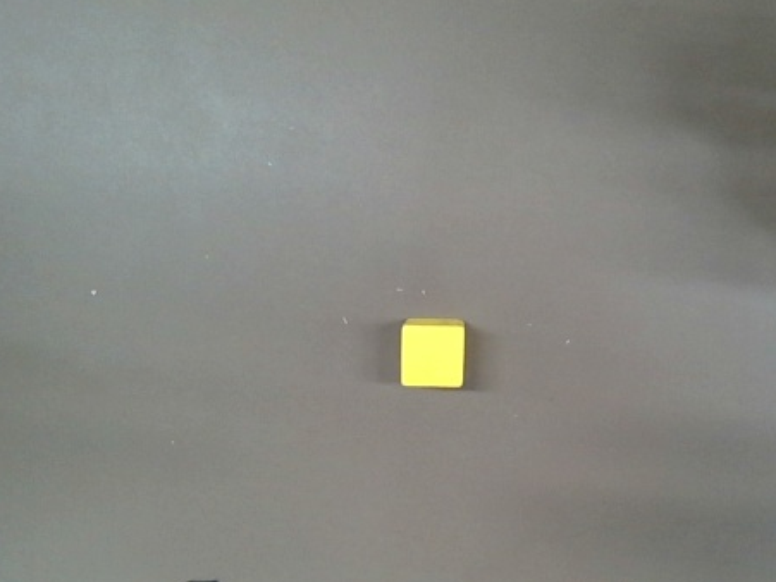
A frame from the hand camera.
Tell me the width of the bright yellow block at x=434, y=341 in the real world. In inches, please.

1.9in

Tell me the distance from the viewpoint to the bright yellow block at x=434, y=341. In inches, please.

20.8in

